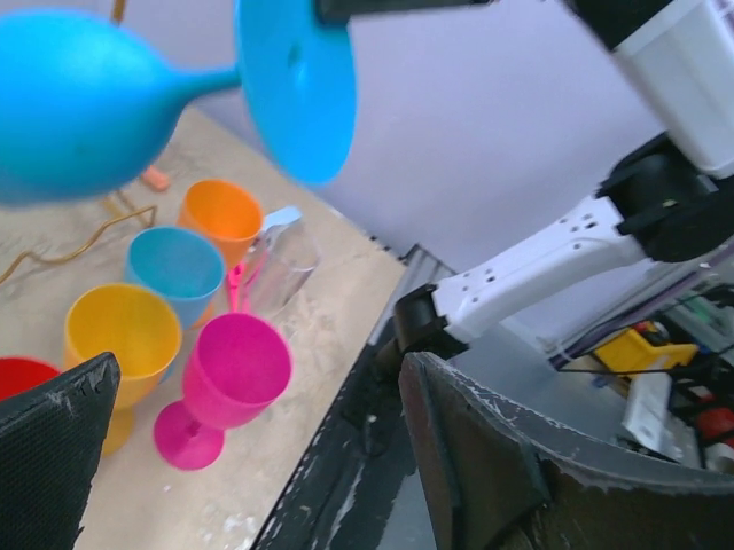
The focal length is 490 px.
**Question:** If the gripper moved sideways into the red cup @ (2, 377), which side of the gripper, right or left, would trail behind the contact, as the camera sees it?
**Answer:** right

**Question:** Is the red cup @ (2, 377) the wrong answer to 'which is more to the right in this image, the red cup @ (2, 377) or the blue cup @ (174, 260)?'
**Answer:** yes

